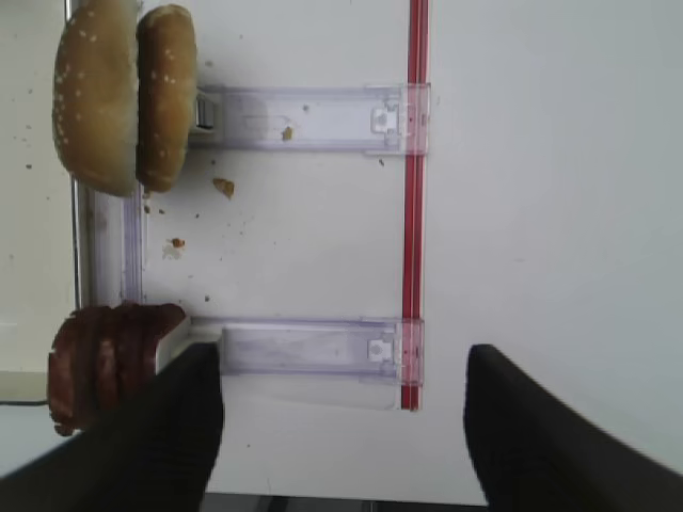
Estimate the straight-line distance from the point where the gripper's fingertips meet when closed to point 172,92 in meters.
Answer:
0.15

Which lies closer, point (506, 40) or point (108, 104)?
point (108, 104)

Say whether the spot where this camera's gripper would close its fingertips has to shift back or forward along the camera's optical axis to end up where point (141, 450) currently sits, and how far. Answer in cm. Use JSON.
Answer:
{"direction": "back", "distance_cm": 4.2}

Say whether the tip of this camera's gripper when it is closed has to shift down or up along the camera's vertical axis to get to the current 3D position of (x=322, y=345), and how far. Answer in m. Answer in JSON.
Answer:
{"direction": "down", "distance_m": 0.029}

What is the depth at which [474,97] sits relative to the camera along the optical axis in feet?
0.95

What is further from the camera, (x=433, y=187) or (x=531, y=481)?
(x=433, y=187)

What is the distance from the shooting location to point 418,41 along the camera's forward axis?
0.29m

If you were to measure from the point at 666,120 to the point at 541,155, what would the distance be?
0.224 feet

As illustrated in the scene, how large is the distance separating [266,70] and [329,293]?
13.2cm

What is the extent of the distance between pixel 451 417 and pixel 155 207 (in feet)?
0.70

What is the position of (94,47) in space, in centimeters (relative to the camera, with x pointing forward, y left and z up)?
(19.4, 9.2, 7.1)

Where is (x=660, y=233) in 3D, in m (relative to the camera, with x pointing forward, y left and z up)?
(0.291, -0.175, 0.004)

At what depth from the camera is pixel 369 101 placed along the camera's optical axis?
29.3 centimetres

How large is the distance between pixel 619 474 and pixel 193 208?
269 millimetres

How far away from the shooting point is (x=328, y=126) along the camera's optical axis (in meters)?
0.29

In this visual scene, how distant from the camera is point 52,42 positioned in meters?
0.30

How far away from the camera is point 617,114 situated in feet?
0.94

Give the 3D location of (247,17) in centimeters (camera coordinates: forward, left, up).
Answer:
(29.3, 5.4, 12.4)

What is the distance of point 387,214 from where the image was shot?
29.8cm

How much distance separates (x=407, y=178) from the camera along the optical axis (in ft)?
0.97

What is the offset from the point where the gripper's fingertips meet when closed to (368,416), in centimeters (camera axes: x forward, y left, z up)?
(19.0, -1.5, -7.2)

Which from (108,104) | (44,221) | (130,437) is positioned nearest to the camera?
(130,437)

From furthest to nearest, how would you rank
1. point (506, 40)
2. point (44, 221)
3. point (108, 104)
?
point (44, 221) > point (506, 40) > point (108, 104)

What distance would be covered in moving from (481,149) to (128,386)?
223 millimetres

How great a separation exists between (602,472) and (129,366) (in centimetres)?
23.4

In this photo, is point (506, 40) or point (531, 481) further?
point (506, 40)

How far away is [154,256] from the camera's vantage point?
1.006 ft
